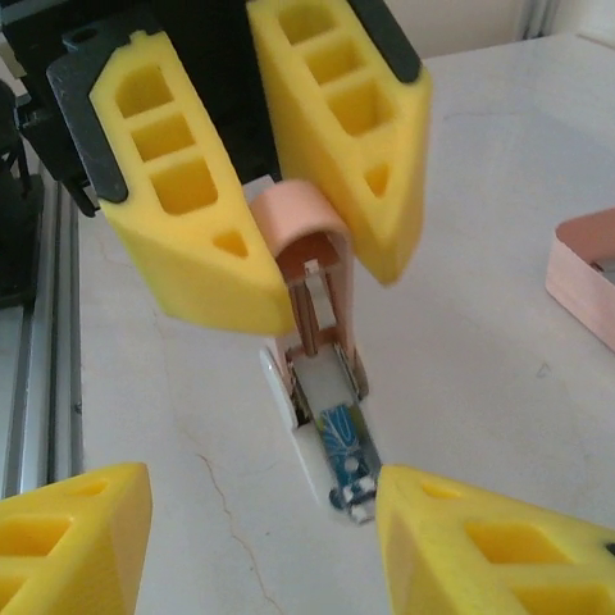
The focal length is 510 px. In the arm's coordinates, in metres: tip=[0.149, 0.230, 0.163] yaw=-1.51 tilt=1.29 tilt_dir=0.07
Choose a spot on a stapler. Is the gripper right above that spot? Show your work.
Stapler: pixel (308, 237)
Spot straight below the gripper: below the picture
Offset right in the picture ≈ 0.011 m
Offset up in the picture ≈ 0.042 m
Picture right, in the arm's axes = (cos(yaw), sin(yaw)) = (cos(-1.51), sin(-1.51)) = (0.061, -0.998)
Picture up, in the arm's axes = (-sin(yaw), cos(yaw)) = (0.998, 0.061)
Move = offset right × picture right + offset up × picture up = 0.011 × (0.061, -0.998) + 0.042 × (0.998, 0.061) = (0.043, -0.008) m
Target = tip + move = (0.149, 0.230) + (0.043, -0.008) = (0.192, 0.222) m
Length of the move = √(0.043² + (-0.008)²) = 0.044 m
Lined up (within 0.02 m)? 0.044 ≥ 0.02, so no
